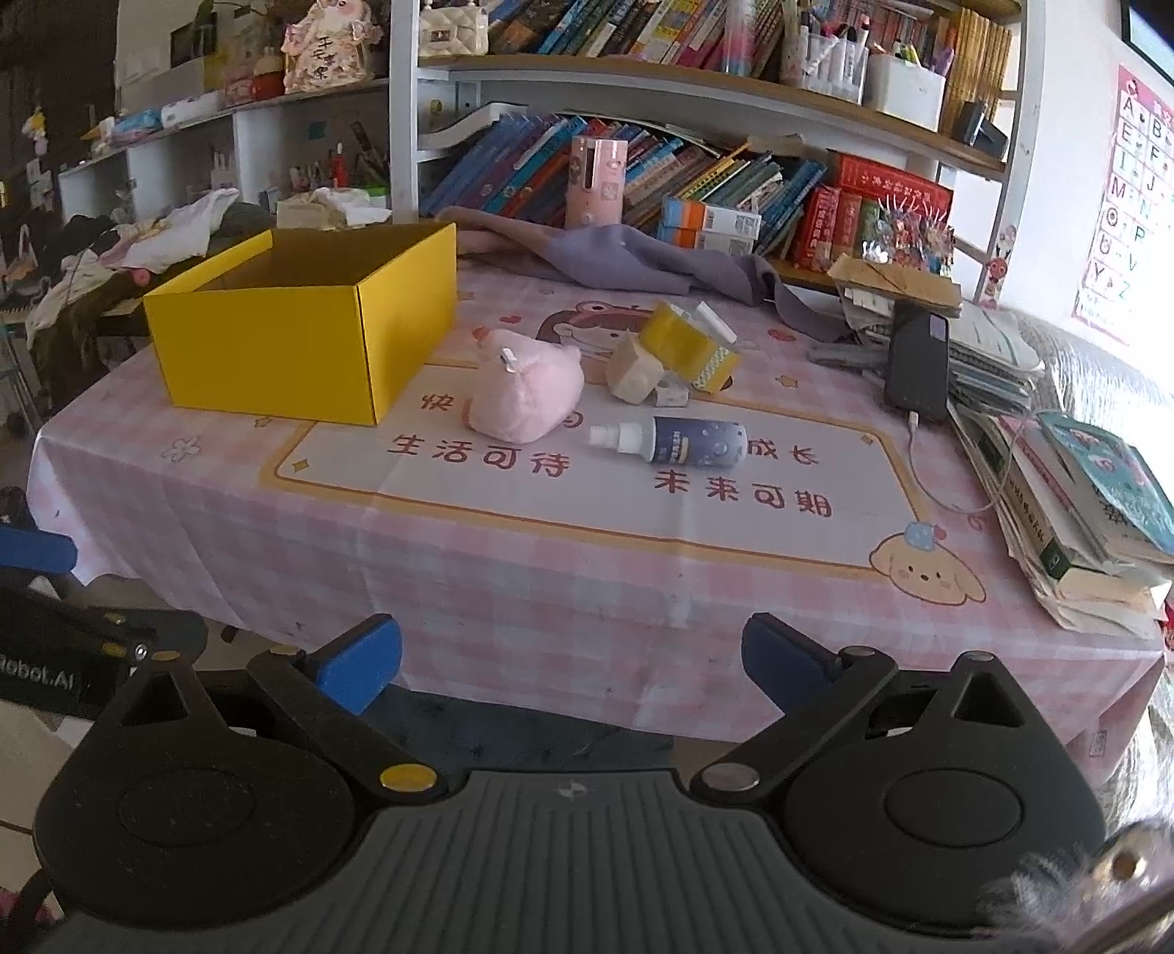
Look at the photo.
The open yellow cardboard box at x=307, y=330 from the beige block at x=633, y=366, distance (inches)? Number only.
10.3
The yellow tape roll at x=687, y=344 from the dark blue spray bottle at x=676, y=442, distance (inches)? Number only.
4.4
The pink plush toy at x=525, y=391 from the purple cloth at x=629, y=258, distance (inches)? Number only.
16.2
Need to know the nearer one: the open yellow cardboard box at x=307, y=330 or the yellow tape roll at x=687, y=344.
open yellow cardboard box
